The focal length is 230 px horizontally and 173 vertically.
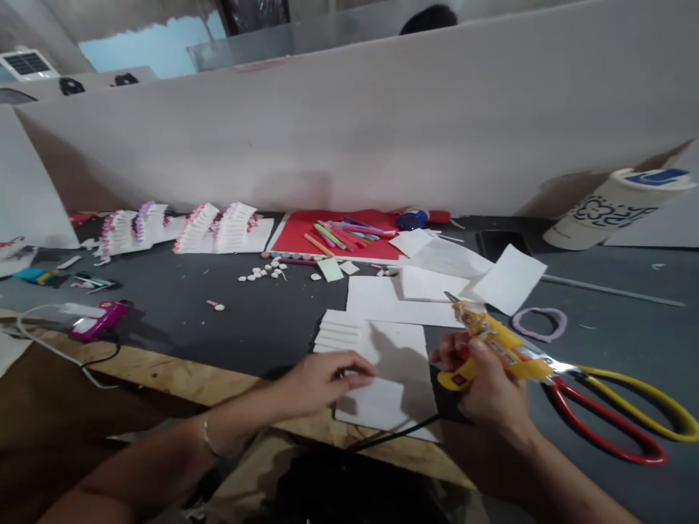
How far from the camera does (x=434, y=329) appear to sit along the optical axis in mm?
415

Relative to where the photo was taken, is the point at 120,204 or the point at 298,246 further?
the point at 120,204

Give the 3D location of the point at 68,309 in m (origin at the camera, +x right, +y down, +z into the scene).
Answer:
(-0.511, 0.116, 0.312)

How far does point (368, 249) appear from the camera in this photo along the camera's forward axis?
1.809ft

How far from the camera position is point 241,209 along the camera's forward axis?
0.578 metres

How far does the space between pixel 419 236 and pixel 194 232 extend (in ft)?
1.927

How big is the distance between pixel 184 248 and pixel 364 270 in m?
0.484

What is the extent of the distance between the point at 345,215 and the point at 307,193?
130 millimetres

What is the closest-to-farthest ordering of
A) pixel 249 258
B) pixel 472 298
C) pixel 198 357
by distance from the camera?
pixel 198 357 → pixel 472 298 → pixel 249 258

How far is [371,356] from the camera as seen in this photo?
36.1cm

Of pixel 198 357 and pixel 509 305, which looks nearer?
pixel 198 357

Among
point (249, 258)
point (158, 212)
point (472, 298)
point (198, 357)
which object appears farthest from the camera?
point (158, 212)

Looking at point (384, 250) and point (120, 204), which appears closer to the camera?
point (384, 250)

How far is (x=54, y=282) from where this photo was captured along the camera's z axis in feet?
1.472

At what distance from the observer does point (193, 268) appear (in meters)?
0.504

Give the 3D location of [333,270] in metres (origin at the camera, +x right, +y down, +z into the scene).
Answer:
(-0.038, 0.025, 0.501)

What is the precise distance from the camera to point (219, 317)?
40.7cm

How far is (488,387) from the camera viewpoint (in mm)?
257

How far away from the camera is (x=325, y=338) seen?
37.5 centimetres

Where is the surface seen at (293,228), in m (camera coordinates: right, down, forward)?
(-0.154, -0.120, 0.607)

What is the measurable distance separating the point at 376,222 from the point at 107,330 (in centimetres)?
67.6

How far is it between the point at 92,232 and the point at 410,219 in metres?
1.056

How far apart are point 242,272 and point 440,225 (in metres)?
0.506
